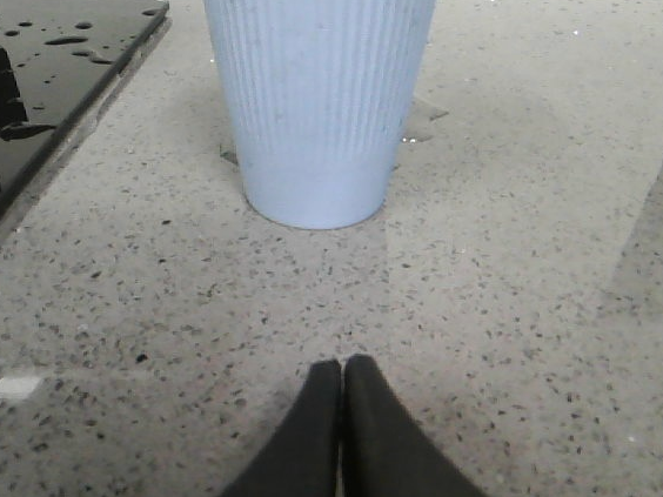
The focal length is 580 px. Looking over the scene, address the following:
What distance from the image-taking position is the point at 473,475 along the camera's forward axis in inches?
5.79

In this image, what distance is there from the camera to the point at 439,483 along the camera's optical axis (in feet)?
0.23

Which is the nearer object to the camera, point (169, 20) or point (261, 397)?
point (261, 397)

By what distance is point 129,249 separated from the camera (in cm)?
20.5

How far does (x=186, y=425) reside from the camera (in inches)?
6.03

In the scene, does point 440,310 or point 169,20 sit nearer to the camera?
point 440,310

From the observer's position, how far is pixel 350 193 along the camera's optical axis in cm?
21.0

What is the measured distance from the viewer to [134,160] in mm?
251

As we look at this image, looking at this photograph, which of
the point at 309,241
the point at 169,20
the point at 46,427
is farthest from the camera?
the point at 169,20

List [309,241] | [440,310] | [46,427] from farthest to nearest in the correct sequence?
[309,241], [440,310], [46,427]

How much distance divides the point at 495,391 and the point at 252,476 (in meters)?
0.11

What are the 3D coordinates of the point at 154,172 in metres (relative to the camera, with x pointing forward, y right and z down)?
(0.245, -0.074, -0.032)

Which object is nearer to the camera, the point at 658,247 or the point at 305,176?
the point at 305,176

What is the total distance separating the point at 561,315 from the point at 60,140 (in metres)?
0.21

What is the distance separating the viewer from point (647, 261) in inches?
8.60

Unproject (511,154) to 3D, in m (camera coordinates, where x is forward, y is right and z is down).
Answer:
(0.278, 0.087, -0.045)

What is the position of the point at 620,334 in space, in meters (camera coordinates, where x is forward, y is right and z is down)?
(0.188, 0.094, 0.028)

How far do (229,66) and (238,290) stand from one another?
73 millimetres

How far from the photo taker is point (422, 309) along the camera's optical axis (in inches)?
7.52

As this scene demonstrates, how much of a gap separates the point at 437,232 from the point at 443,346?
5.9 centimetres

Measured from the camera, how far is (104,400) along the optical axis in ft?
0.52

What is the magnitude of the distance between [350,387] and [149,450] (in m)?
0.07
